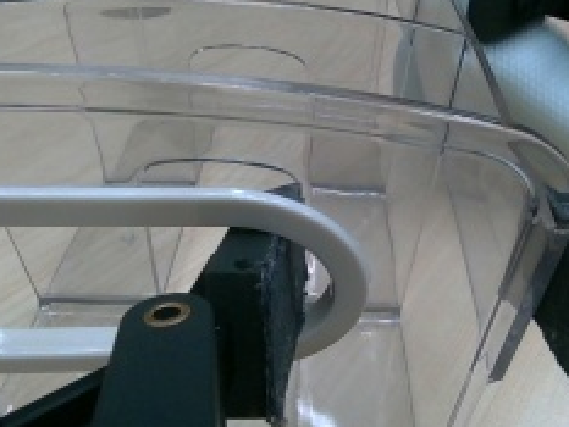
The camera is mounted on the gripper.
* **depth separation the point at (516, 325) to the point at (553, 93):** 12.3 cm.
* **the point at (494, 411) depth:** 18.8 cm.
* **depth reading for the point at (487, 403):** 19.0 cm.
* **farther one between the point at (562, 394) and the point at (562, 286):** The point at (562, 394).
